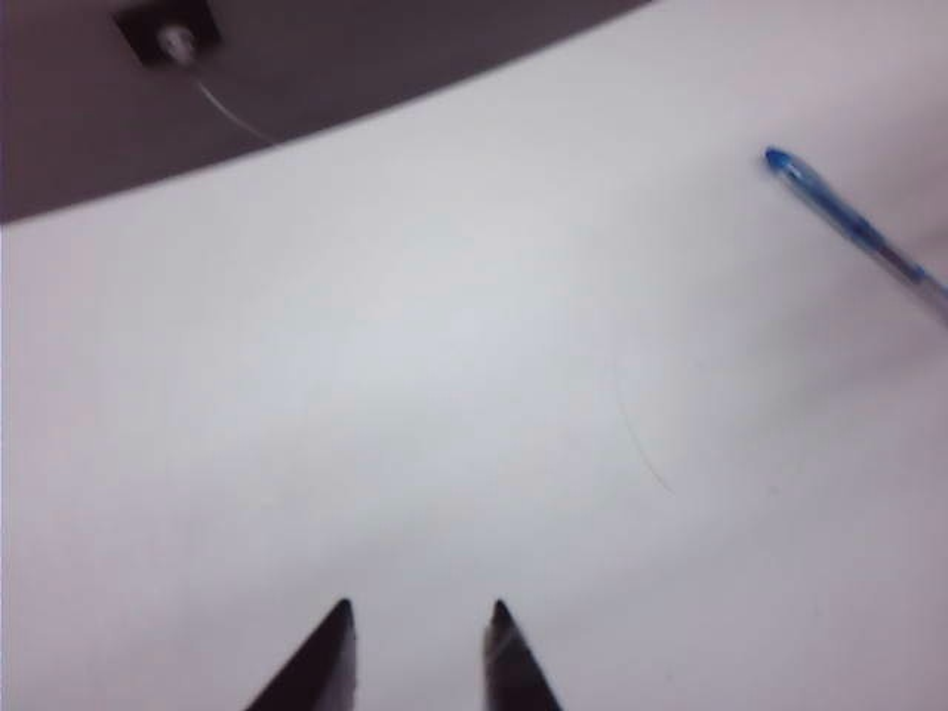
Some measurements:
In the left-right direction, the pen is displaced from the claw by 167mm right.
Along the gripper's pointing direction, the pen lies ahead of the fingertips by 304mm.
